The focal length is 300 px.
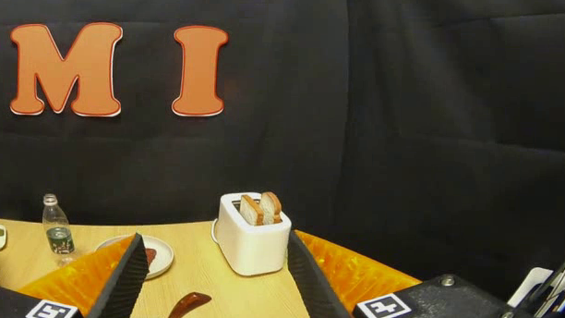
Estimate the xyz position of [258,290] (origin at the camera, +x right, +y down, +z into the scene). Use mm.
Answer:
(-33, 326, 586)

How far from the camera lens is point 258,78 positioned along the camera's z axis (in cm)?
92.2

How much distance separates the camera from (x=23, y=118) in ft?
2.05

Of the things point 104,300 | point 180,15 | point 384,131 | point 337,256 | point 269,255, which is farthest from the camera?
point 384,131

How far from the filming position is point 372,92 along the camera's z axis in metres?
0.97

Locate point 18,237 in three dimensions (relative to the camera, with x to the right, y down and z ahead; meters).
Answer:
(-0.725, 0.314, 0.579)

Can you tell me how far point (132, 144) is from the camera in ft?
2.65

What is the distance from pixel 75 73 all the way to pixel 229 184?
0.64m

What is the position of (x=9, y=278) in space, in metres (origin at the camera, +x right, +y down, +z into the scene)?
(-0.578, 0.369, 0.411)

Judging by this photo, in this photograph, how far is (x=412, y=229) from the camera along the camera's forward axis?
2.824ft

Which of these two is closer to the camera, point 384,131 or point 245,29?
point 245,29

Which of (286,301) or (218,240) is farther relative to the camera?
(218,240)

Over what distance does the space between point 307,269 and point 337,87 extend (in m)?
1.01

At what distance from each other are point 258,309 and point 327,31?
3.237 ft

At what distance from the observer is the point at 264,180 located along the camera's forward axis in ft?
3.44

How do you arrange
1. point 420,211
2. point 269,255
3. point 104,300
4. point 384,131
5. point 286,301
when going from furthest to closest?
point 384,131
point 420,211
point 269,255
point 286,301
point 104,300

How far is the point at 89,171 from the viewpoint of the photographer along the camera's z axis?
0.77 meters

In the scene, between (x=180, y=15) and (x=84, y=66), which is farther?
(x=180, y=15)

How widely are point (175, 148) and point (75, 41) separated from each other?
48.6 cm

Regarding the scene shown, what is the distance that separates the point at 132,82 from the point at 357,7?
85.6 centimetres

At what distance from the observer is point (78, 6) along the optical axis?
593mm

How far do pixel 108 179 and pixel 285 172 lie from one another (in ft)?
1.99

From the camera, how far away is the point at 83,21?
0.62 meters
